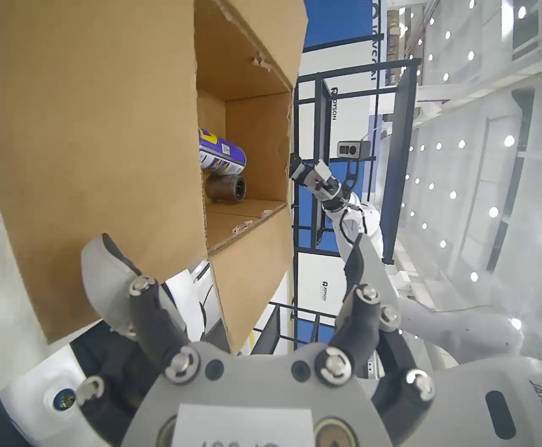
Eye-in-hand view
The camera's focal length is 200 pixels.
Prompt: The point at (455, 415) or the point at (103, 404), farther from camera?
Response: the point at (455, 415)

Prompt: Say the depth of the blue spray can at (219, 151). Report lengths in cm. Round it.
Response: roughly 34 cm

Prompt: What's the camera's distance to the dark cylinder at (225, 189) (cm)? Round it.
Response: roughly 41 cm

